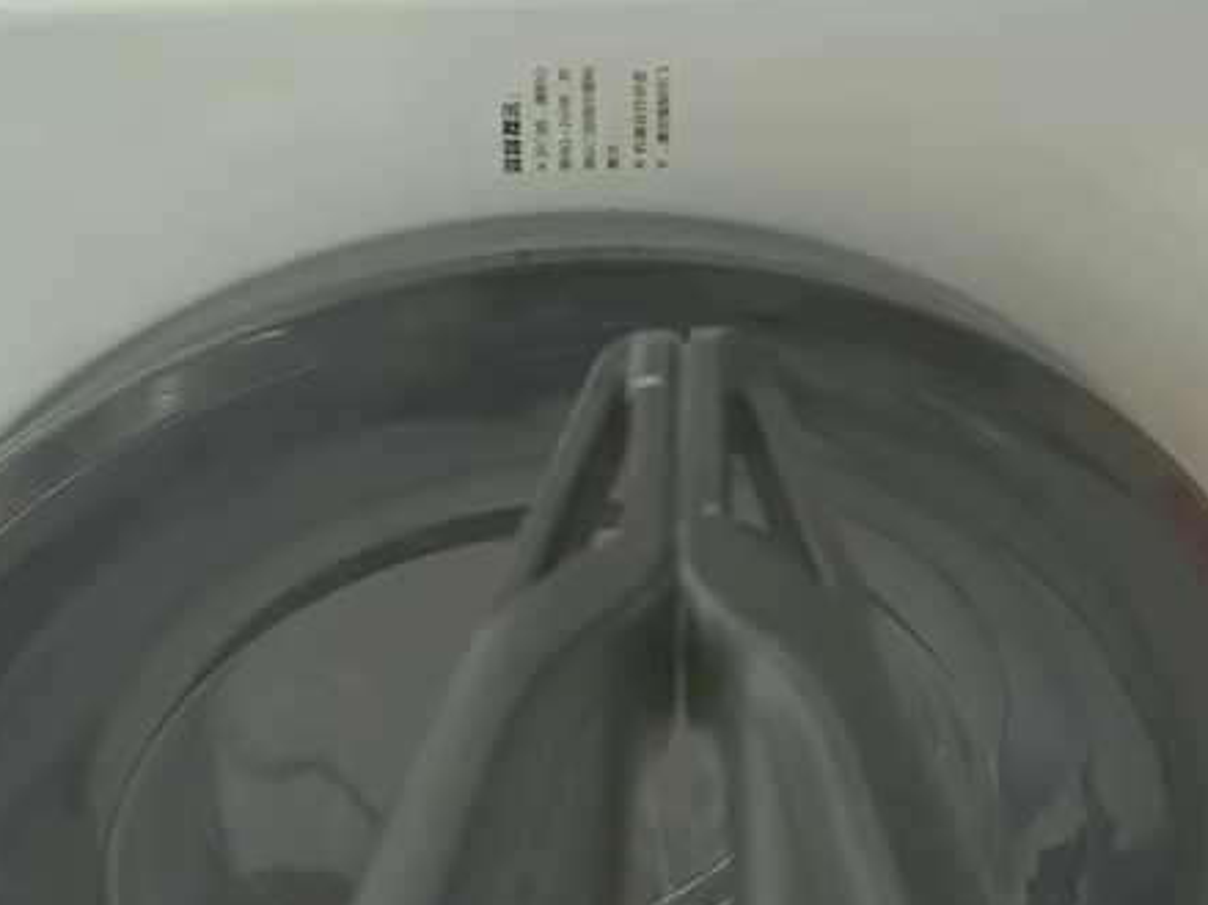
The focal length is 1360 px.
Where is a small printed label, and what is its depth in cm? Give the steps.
Pixel: (581, 119)
Edges: (496, 119), (672, 119)
Span in the image = 672 − 496 = 176 px
Physical span ≈ 4.9 cm
Depth = focal length × physical span / span in the image = 1360 × 4.9 / 176 = 37.9 cm
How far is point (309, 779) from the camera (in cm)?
46.8
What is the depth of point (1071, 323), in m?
0.420
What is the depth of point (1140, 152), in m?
0.405
